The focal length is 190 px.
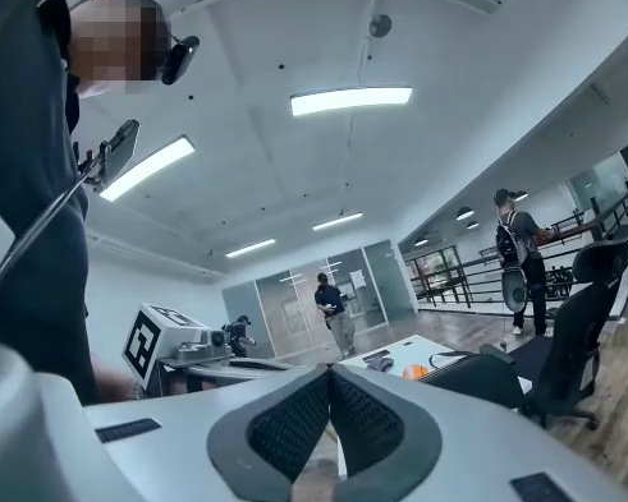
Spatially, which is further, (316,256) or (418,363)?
(316,256)

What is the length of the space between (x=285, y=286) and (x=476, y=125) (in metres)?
5.20

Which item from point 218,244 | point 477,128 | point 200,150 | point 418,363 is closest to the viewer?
point 418,363

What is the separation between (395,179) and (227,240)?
4708 millimetres

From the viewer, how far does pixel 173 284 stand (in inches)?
161.83

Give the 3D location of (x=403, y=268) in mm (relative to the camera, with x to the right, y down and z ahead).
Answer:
(2452, 467, 4912)

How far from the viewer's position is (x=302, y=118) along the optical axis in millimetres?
2525

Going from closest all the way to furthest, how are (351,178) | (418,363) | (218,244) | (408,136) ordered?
(418,363), (408,136), (351,178), (218,244)

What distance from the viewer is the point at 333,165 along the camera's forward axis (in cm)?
369.7

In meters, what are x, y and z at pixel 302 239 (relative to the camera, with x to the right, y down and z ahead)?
(-0.324, -0.325, 5.400)

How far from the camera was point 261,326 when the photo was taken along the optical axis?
4.94 m

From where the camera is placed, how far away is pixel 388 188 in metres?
4.80

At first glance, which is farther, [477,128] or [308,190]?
[308,190]

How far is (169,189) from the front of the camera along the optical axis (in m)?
2.93

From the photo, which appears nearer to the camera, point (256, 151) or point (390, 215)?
point (256, 151)

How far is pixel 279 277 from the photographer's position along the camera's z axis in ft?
17.24

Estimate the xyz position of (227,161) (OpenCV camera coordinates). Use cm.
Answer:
(-141.1, -145.8, 289.6)

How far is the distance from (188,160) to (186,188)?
0.67 meters

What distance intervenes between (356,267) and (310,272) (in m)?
1.26

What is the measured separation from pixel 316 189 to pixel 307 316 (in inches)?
126.28

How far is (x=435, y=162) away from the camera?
116.42 inches

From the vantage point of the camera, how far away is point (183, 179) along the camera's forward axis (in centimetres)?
286.7

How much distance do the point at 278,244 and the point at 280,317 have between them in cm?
202.5
